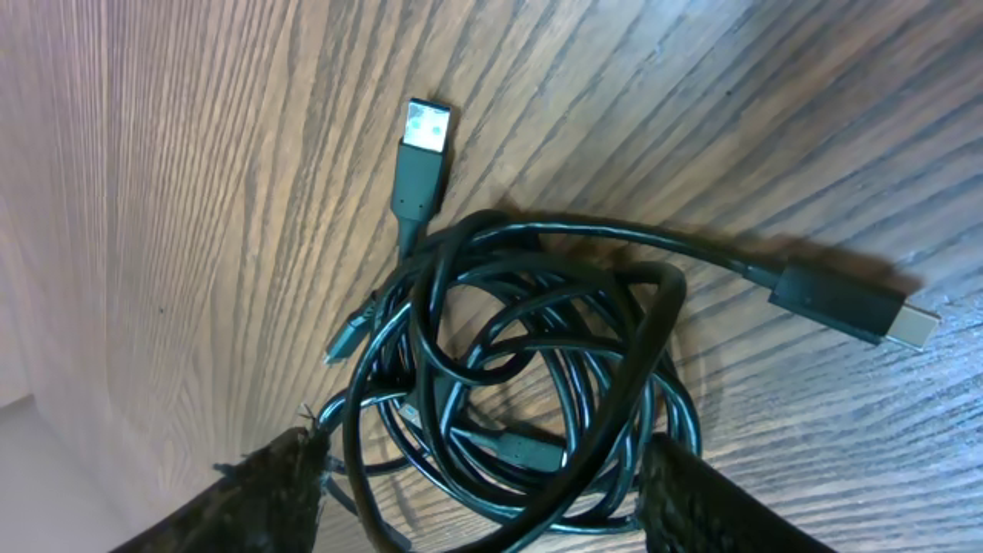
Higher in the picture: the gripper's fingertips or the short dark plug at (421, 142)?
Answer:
In the picture, the short dark plug at (421, 142) appears higher than the gripper's fingertips.
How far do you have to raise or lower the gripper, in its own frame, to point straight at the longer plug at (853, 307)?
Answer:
Roughly 0.8 inches up.
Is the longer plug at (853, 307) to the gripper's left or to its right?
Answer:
From what I can see, right.
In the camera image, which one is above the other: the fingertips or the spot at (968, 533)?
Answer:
In the camera image, the fingertips are above the spot at (968, 533).
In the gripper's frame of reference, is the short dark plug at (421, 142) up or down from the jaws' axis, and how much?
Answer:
Around 1.8 inches up, I think.
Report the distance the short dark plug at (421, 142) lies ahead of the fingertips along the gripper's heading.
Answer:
Approx. 3.0 inches.
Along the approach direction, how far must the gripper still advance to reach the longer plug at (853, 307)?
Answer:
About 0.8 inches.
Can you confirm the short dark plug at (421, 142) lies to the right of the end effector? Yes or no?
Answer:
no
